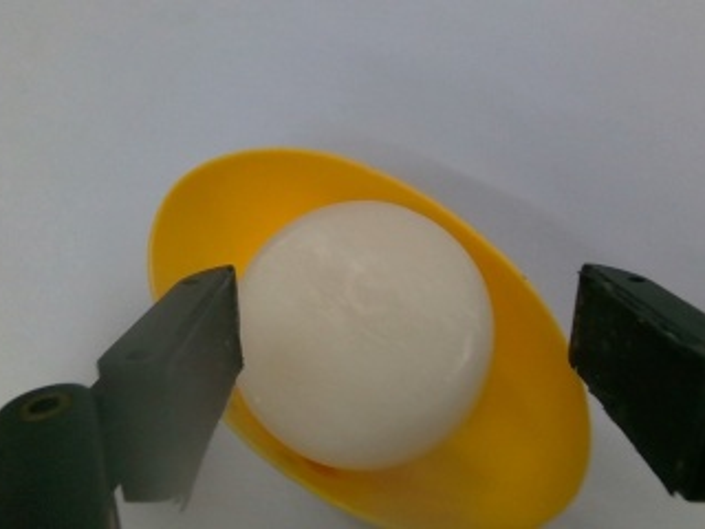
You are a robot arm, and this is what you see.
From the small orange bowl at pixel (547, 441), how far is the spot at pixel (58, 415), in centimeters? 10.1
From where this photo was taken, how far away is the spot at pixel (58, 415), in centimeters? 6.1
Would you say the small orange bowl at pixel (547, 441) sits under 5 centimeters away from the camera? No.
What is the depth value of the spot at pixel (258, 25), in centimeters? 22.9
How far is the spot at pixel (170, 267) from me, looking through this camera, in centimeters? 13.6
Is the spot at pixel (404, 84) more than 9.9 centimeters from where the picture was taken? Yes.
